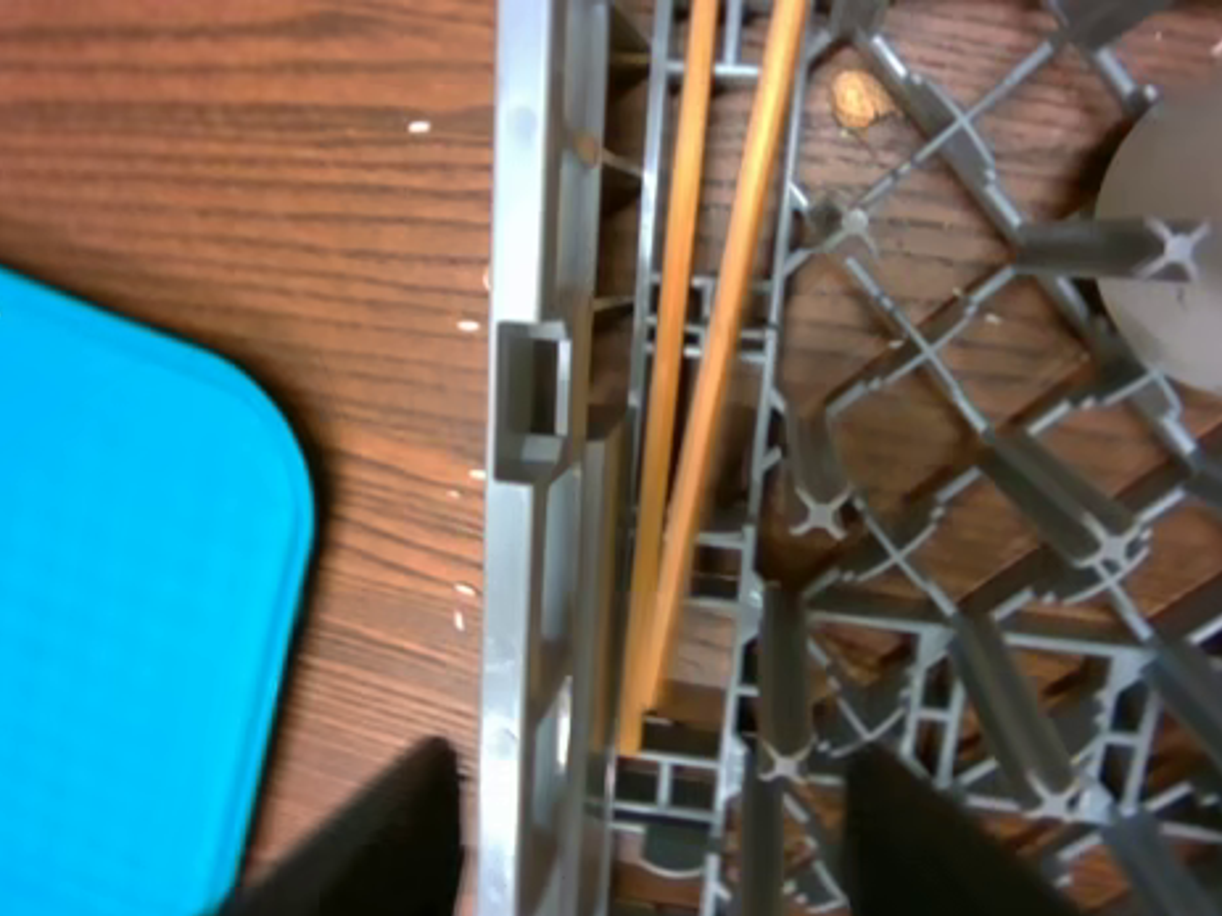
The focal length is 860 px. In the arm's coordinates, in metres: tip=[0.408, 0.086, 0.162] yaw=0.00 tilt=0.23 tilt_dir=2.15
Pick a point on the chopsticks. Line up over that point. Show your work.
Chopsticks: at (711, 373)
Where the gripper would land: (720, 465)
Error right in the image ≈ -0.002 m
Error up in the image ≈ 0.028 m
Image right, in the arm's axes = (cos(yaw), sin(yaw)) = (cos(0.00), sin(0.00)) = (1.000, 0.000)
Image up, in the arm's axes = (-sin(yaw), cos(yaw)) = (0.000, 1.000)
Move = error right × image right + error up × image up = -0.002 × (1.000, 0.000) + 0.028 × (0.000, 1.000) = (-0.002, 0.028) m
New position = tip + move = (0.408, 0.086) + (-0.002, 0.028) = (0.406, 0.114) m
Length of the move = √((-0.002)² + 0.028²) = 0.028 m
Lined up before moving (within 0.02 m)? 0.028 ≥ 0.02, so no
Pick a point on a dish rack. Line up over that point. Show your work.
Dish rack: at (521, 531)
Where the gripper would land: (720, 465)
Error right in the image ≈ -0.033 m
Error up in the image ≈ 0.007 m (measured parallel to the ground, though from here the point appears below the landing spot)
Image right, in the arm's axes = (cos(yaw), sin(yaw)) = (cos(0.00), sin(0.00)) = (1.000, 0.000)
Image up, in the arm's axes = (-sin(yaw), cos(yaw)) = (0.000, 1.000)
Move = error right × image right + error up × image up = -0.033 × (1.000, 0.000) + 0.007 × (0.000, 1.000) = (-0.033, 0.007) m
New position = tip + move = (0.408, 0.086) + (-0.033, 0.007) = (0.375, 0.093) m
Length of the move = √((-0.033)² + 0.007²) = 0.034 m
Lined up before moving (within 0.02 m)? 0.034 ≥ 0.02, so no
